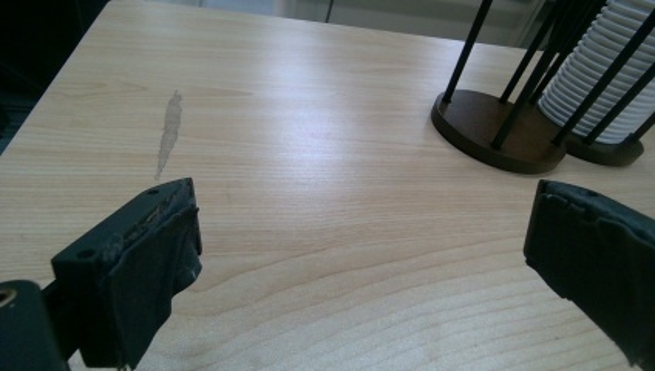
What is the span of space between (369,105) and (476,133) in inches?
3.36

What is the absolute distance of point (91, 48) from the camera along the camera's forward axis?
0.258m

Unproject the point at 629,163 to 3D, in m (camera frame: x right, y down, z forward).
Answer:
(0.257, -0.019, 0.283)

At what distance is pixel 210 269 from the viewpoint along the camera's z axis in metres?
0.140

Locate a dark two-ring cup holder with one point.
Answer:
(495, 135)

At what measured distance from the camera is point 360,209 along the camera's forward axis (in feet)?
0.603

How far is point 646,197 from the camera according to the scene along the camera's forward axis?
0.255 m

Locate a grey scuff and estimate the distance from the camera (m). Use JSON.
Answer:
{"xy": [169, 132], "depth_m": 0.202}

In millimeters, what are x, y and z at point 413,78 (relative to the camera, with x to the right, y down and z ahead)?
(87, -109, 340)

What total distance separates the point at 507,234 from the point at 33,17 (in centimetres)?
126.6

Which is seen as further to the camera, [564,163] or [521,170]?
[564,163]

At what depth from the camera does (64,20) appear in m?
0.929

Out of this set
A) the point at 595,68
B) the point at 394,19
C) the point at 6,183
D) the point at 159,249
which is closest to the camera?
the point at 159,249

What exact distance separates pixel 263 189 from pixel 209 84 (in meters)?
0.120

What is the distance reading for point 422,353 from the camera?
0.428 feet

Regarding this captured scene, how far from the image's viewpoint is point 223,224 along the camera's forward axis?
0.520 feet

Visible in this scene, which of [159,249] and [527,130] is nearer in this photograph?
[159,249]

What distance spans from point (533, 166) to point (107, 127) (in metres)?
0.281

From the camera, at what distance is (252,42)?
1.079 ft
